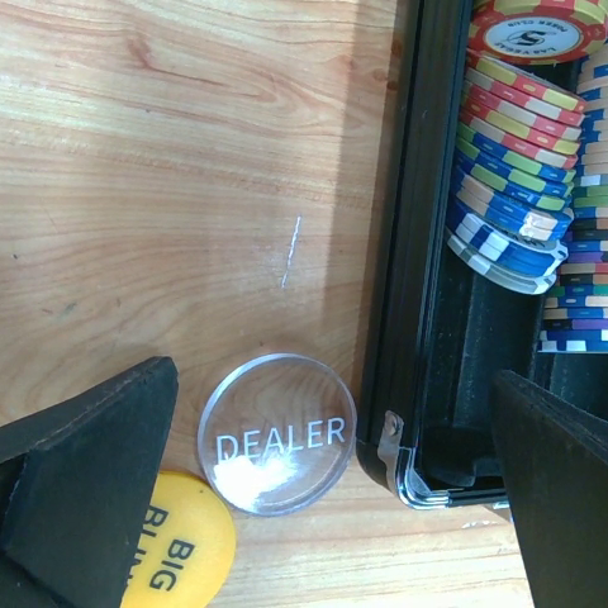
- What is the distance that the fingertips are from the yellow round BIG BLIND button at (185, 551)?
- 6.7 centimetres
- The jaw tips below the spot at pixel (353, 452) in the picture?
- no
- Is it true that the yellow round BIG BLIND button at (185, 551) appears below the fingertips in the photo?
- yes
